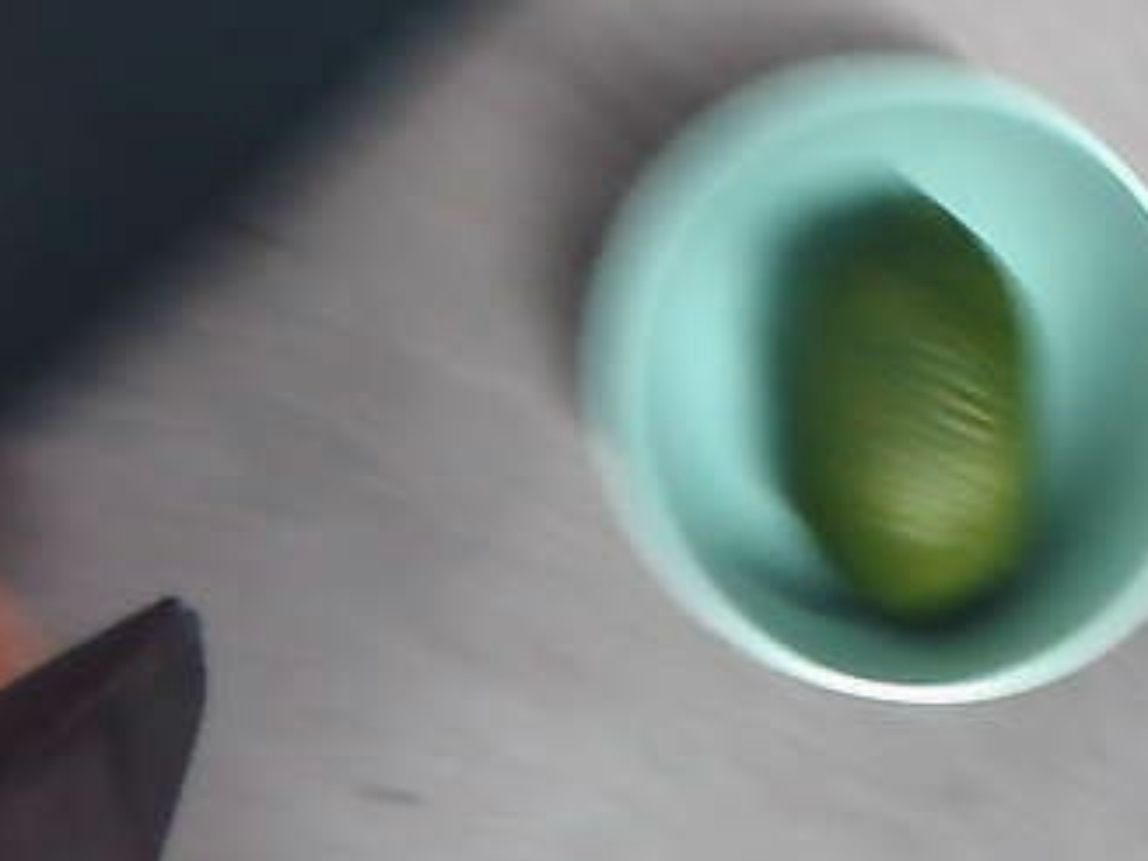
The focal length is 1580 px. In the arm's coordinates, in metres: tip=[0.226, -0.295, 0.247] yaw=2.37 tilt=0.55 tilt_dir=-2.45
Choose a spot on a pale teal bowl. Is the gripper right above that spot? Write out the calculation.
Pale teal bowl: at (1132, 372)
Where the gripper would land: (739, 593)
Error right in the picture ≈ 0.081 m
Error up in the picture ≈ 0.044 m
Picture right, in the arm's axes = (cos(yaw), sin(yaw)) = (cos(2.37), sin(2.37)) = (-0.717, 0.697)
Picture up, in the arm's axes = (-sin(yaw), cos(yaw)) = (-0.697, -0.717)
Move = error right × picture right + error up × picture up = 0.081 × (-0.717, 0.697) + 0.044 × (-0.697, -0.717) = (-0.089, 0.025) m
Target = tip + move = (0.226, -0.295) + (-0.089, 0.025) = (0.137, -0.270) m
Distance to move = √((-0.089)² + 0.025²) = 0.092 m
Lined up (within 0.02 m)? 0.092 ≥ 0.02, so no
